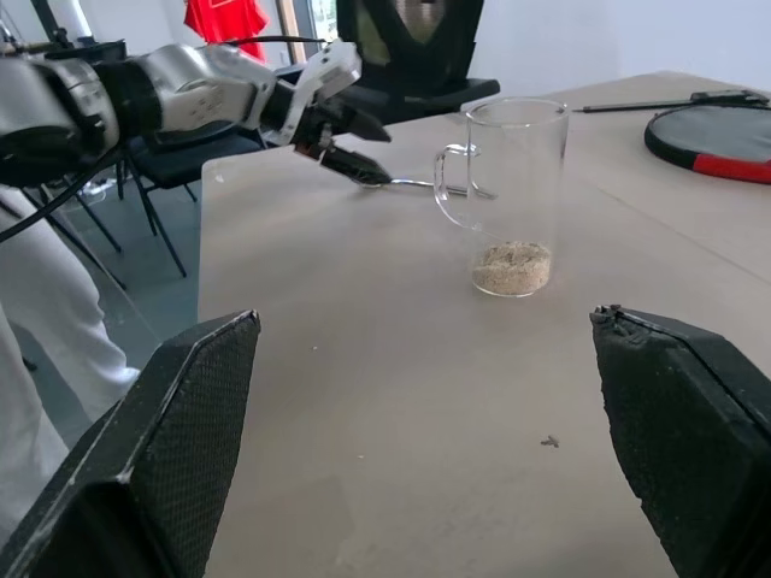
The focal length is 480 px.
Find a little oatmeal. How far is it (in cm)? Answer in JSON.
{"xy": [513, 266], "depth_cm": 32.7}
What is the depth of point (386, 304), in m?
0.337
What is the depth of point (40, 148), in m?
0.302
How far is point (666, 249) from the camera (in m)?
0.355
